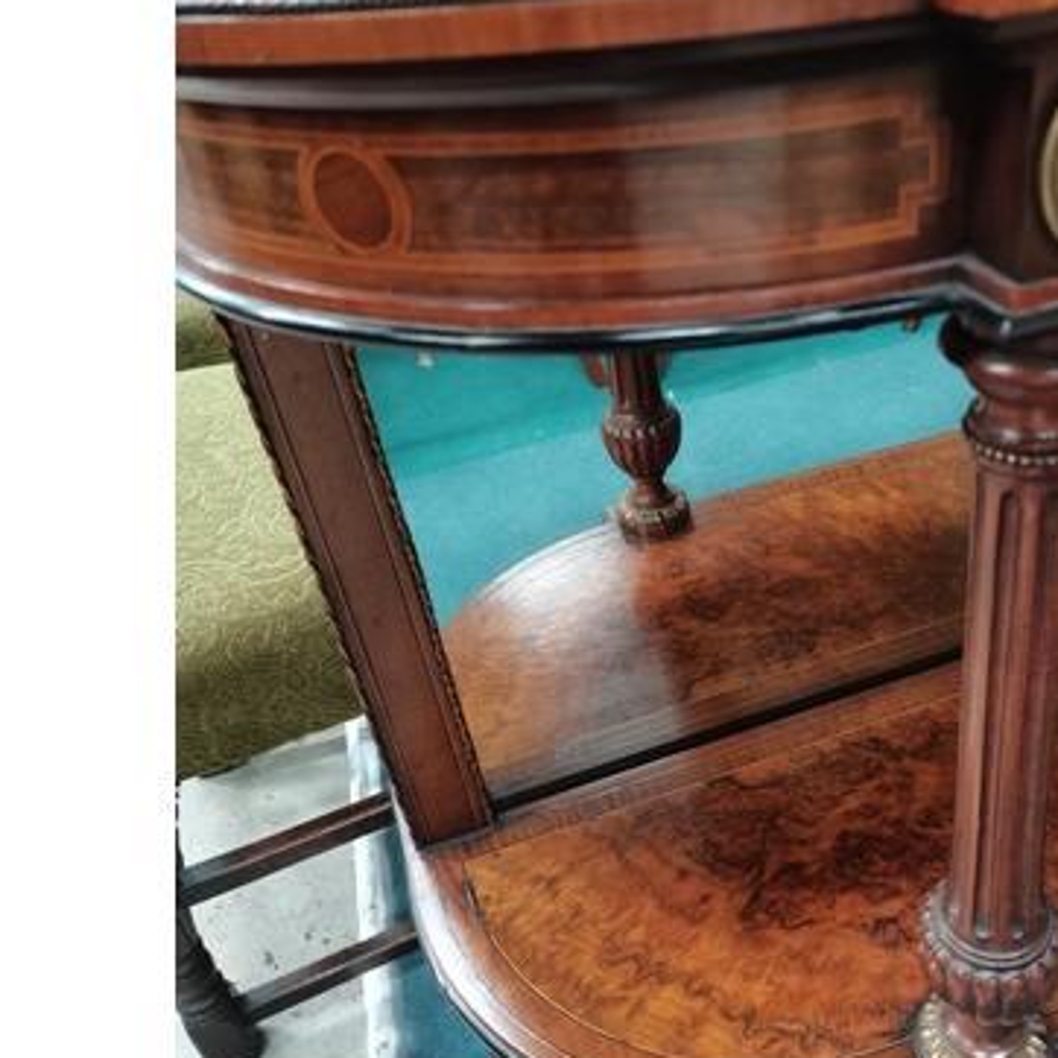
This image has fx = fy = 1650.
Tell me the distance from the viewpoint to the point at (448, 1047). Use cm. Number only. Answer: 134.5
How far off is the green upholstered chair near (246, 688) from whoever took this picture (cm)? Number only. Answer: 117.2
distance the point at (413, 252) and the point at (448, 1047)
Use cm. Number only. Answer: 91.2
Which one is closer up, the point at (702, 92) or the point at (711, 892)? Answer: point at (702, 92)
